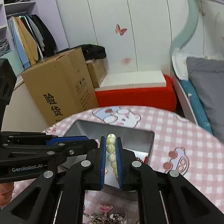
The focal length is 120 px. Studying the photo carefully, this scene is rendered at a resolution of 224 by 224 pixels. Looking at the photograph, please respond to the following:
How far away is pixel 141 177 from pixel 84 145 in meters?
0.083

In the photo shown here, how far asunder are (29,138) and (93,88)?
973 mm

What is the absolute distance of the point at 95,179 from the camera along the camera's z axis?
0.068 metres

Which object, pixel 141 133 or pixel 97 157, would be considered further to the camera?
pixel 141 133

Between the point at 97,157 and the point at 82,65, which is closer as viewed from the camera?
the point at 97,157

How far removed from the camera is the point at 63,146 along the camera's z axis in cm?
10.8

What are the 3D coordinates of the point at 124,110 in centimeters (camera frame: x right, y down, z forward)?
(3.3, -0.5, 31.3)

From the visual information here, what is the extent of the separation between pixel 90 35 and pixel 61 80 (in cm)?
74.3

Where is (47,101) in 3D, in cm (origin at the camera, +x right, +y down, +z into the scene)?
(-51.1, -8.1, 86.5)

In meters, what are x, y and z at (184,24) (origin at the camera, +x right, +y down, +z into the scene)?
(0.733, -0.863, 0.814)

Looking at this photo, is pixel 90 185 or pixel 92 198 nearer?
pixel 90 185

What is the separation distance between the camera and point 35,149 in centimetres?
8.5

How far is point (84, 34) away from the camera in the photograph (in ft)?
3.630

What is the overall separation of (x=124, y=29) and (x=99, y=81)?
1.956 feet

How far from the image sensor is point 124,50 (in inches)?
45.86

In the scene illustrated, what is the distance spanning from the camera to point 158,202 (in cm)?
4.4

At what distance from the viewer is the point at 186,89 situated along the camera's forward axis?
808 millimetres

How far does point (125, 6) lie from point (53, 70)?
931 millimetres

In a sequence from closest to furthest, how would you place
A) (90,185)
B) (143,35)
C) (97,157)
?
(90,185) < (97,157) < (143,35)

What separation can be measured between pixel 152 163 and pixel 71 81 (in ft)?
2.330

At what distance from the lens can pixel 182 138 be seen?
0.215 meters

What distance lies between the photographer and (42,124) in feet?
3.352

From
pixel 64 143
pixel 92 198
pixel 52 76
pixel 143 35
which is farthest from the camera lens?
pixel 143 35
